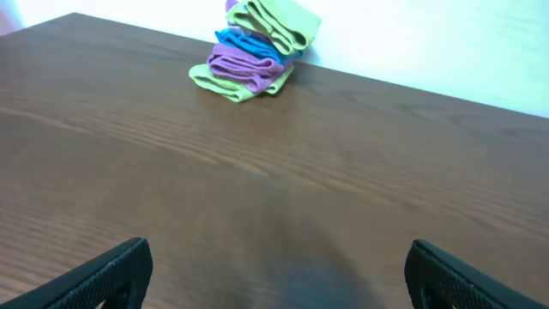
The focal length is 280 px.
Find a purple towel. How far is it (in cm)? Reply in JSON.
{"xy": [233, 64], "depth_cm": 43.1}
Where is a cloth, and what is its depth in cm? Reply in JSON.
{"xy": [279, 18], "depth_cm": 40.4}
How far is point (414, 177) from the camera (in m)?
0.37
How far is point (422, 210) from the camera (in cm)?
32.5
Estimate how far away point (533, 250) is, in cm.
30.5
